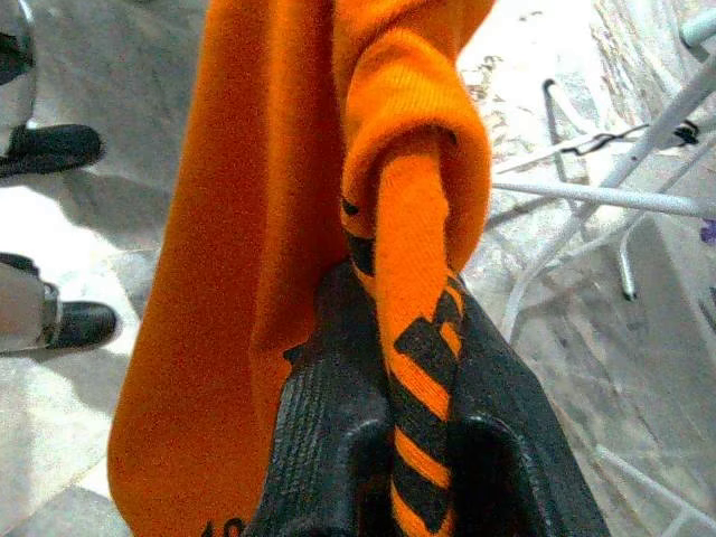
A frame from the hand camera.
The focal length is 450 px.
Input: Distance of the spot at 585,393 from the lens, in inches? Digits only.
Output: 40.9
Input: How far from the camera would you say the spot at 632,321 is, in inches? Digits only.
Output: 44.5
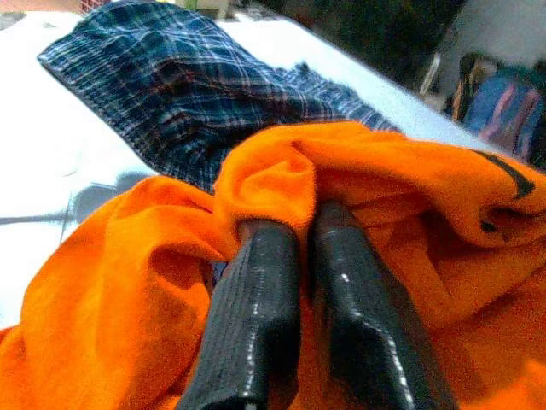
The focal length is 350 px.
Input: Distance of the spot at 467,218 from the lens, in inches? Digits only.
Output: 3.6
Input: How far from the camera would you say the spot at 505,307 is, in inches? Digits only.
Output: 4.1
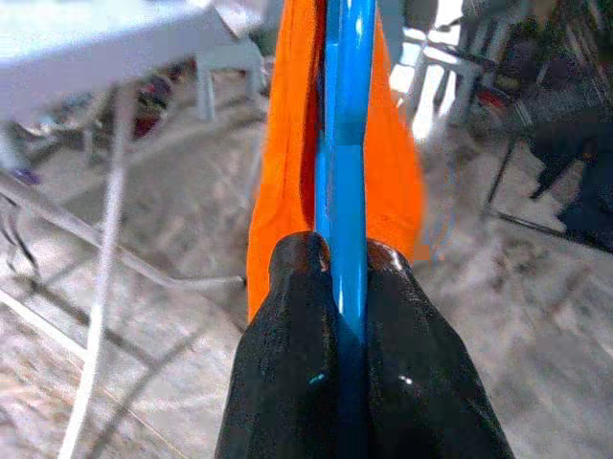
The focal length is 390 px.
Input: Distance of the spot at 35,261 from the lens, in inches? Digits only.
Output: 41.7
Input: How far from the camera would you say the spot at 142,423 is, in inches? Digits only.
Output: 30.5
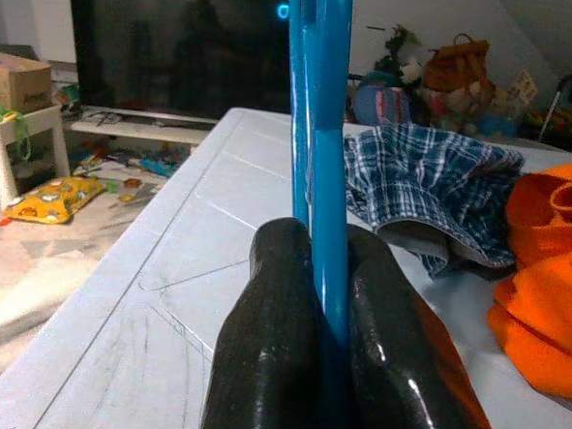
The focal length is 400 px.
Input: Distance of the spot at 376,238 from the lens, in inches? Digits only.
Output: 3.3
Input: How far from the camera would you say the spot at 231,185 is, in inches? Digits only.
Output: 16.9
